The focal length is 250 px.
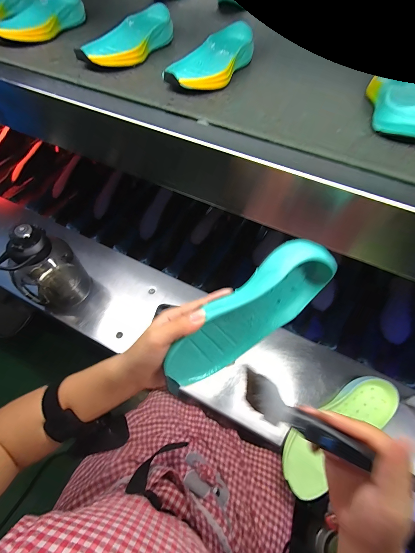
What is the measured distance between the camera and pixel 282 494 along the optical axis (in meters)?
0.49

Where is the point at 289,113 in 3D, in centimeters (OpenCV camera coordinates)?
(12.0, -23.9, 37.5)

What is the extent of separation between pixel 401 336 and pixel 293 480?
1.515 feet

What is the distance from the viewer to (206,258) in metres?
0.78

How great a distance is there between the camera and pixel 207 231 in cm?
78.6

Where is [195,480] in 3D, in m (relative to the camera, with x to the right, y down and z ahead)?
(-0.020, 0.329, 0.410)

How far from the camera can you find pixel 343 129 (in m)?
0.35

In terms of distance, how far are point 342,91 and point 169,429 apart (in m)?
0.68

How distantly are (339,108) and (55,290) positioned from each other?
2.312 ft

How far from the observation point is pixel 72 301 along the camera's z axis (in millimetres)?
642

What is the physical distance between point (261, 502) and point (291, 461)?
88mm

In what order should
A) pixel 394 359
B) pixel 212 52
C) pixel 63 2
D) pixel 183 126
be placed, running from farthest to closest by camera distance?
pixel 394 359 → pixel 63 2 → pixel 212 52 → pixel 183 126

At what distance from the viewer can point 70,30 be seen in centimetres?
53.6

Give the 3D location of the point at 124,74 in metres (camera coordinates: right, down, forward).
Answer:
(-0.142, -0.346, 0.435)

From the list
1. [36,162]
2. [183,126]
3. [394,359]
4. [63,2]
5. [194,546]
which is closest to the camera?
[194,546]

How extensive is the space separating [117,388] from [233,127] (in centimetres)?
35.6

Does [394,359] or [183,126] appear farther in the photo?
[394,359]

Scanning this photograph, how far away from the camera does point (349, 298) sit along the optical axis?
2.594ft

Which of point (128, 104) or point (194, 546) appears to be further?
point (128, 104)

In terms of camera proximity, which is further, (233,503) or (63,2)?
(63,2)

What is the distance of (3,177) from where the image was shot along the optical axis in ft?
3.39

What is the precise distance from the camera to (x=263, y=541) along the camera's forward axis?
0.42 meters

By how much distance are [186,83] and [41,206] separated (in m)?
0.82
